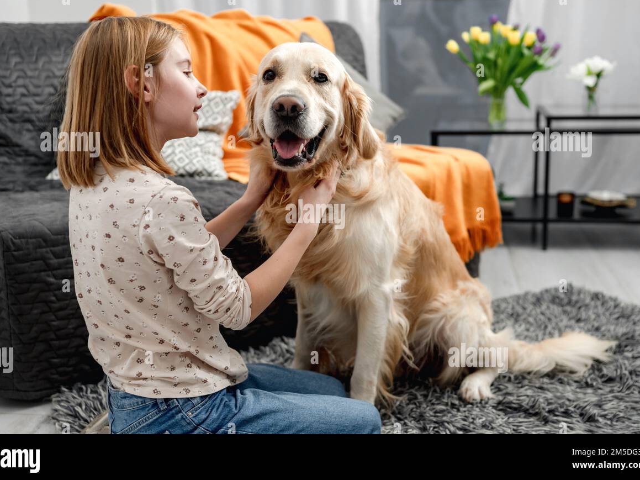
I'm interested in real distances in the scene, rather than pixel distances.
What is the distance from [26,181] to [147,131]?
4.85ft

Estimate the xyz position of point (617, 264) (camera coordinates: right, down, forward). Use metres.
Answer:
(1.43, 0.12, 3.20)

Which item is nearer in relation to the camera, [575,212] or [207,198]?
[207,198]

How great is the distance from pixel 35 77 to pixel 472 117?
271 cm

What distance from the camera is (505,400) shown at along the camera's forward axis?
6.18 feet

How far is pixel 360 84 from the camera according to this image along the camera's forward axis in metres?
2.83

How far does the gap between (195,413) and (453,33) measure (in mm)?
3544

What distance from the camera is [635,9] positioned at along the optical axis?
3865 millimetres

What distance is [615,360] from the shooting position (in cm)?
211

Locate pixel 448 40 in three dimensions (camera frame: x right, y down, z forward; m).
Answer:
(0.81, -1.27, 4.20)

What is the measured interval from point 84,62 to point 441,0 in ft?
11.2

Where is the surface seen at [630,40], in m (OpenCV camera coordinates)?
(1.83, -1.17, 3.92)

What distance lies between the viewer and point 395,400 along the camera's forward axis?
1.88m

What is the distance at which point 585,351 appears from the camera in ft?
6.76

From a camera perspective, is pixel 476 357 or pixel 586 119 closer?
pixel 476 357

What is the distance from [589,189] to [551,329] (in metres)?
1.98

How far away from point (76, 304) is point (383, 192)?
932mm

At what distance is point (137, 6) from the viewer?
161 inches

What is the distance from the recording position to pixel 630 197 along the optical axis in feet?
12.3

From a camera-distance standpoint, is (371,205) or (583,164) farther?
(583,164)
